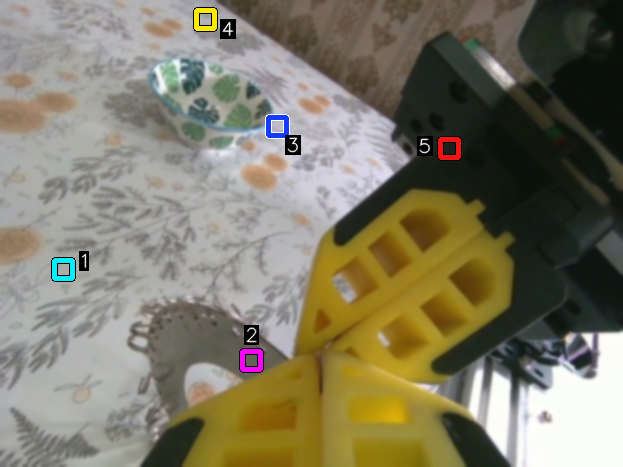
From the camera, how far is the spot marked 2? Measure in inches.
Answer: 4.8 inches
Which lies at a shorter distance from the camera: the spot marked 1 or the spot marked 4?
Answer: the spot marked 1
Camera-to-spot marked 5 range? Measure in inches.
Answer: 4.8 inches
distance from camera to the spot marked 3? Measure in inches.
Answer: 19.4 inches
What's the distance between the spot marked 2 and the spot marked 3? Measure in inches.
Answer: 16.2 inches
